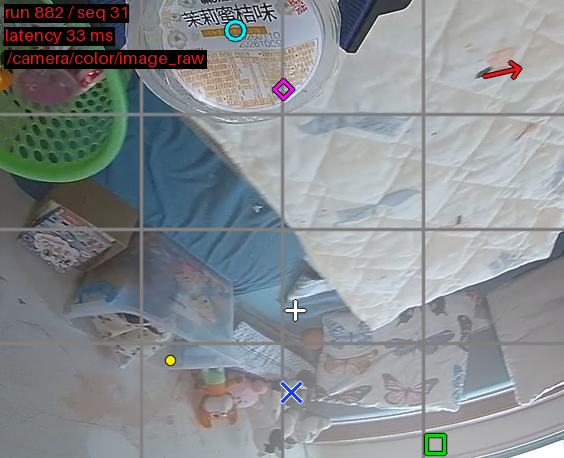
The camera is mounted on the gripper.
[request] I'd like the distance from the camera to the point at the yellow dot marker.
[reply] 115.9cm
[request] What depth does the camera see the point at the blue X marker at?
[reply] 144.8cm
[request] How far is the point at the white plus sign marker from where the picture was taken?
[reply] 133.0cm
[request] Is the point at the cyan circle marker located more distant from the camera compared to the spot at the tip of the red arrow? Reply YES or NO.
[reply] NO
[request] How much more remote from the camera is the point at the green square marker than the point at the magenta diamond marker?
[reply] 158.7cm
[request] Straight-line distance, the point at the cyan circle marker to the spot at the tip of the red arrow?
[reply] 24.6cm
